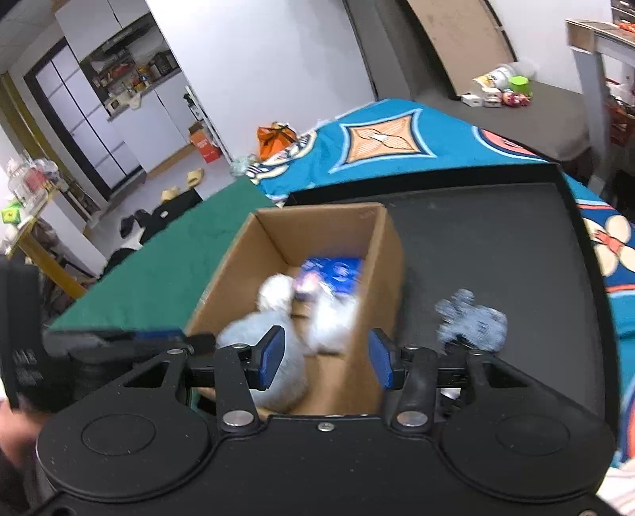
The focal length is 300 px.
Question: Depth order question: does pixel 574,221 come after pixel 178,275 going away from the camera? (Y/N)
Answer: N

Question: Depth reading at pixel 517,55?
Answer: 0.602 m

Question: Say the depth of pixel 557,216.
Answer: 0.279 m

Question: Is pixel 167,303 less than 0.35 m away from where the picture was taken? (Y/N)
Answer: N

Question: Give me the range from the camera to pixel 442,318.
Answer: 0.270 m

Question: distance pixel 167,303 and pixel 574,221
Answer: 0.601 m

